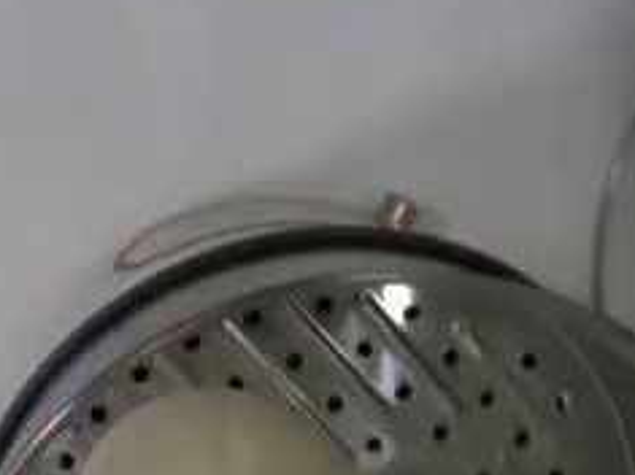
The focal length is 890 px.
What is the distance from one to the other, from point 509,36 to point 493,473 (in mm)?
239

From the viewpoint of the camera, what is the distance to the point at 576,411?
379mm

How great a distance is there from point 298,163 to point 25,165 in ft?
0.470

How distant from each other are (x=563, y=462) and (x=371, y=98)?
210 mm

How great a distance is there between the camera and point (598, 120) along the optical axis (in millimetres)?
520

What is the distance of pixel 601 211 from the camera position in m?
0.529

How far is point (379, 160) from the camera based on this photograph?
0.492m

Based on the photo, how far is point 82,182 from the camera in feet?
1.489

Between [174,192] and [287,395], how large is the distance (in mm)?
162

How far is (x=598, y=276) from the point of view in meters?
0.534

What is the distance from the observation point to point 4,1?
0.432 m

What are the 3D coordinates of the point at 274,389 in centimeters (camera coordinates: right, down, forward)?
(-1.8, 6.0, 34.3)

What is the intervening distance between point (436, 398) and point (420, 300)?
4.1 centimetres

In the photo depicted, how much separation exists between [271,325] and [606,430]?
151mm

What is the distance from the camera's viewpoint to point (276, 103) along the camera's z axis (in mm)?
474

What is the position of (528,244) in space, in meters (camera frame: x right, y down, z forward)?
(0.114, 0.005, 0.520)

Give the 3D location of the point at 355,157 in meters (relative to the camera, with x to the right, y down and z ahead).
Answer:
(0.018, -0.041, 0.488)

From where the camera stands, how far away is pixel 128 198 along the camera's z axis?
1.512ft
